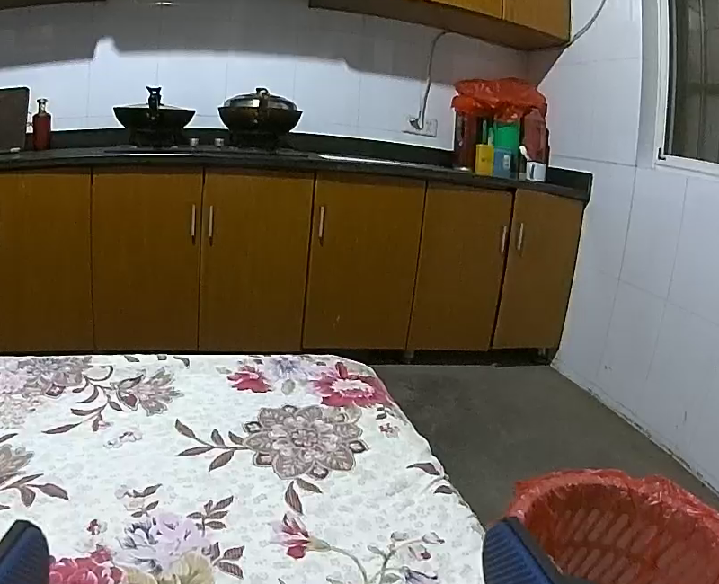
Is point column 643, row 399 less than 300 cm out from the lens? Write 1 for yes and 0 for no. 1
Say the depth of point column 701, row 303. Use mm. Around 1627 mm.
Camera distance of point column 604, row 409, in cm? About 201.3 cm from the camera.
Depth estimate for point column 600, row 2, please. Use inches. Maybe 79.2 in.
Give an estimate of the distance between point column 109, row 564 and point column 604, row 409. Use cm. I'd say 206.2 cm.
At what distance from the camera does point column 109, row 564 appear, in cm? Maybe 32.4 cm.
